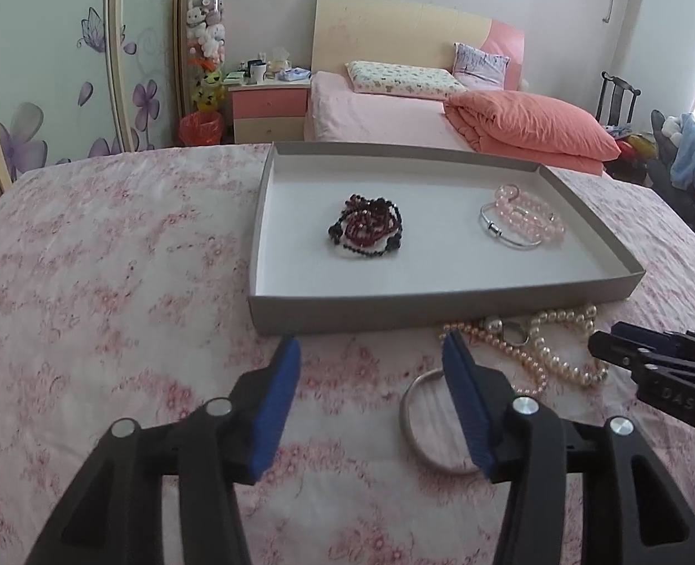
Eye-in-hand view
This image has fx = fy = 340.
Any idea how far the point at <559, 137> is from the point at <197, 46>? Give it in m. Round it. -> That's roughly 1.95 meters.
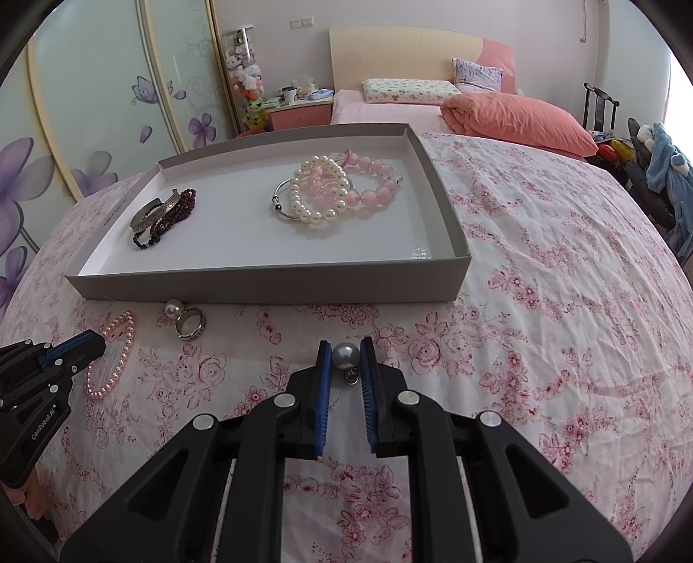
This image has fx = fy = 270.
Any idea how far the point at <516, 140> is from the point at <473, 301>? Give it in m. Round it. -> That's roughly 1.07 meters.
